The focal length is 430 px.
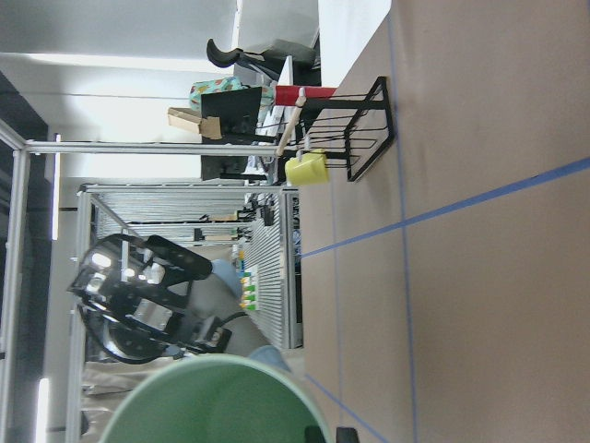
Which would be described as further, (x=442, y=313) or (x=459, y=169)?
(x=442, y=313)

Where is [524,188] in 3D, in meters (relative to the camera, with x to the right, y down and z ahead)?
(0.252, -0.034, 0.468)

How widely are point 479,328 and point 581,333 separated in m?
0.16

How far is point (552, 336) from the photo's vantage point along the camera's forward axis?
431 mm

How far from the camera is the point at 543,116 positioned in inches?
17.22

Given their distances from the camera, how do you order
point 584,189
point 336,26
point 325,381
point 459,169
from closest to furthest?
point 584,189 → point 459,169 → point 325,381 → point 336,26

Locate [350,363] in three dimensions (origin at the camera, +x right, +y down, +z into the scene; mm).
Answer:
(135, 346, 1030)

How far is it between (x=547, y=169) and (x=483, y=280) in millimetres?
165

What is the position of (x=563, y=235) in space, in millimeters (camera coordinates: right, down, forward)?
(263, 16, 416)

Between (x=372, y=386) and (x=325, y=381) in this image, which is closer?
(x=372, y=386)

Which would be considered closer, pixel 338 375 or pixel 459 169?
pixel 459 169

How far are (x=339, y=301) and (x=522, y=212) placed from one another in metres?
0.69

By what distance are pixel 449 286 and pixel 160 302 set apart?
15.64 inches

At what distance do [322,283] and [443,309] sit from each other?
0.66 m

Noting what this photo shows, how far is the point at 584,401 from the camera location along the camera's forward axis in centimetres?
39.3

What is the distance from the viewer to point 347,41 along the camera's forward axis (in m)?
1.34

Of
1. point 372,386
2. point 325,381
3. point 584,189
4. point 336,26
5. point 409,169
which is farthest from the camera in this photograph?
point 336,26

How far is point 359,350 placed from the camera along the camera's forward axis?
966 mm

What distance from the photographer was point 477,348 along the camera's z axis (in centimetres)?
55.1

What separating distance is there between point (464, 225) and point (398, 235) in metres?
0.20

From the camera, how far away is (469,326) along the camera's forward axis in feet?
1.86

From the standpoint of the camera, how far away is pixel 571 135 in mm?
404

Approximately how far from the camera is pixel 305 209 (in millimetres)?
1472
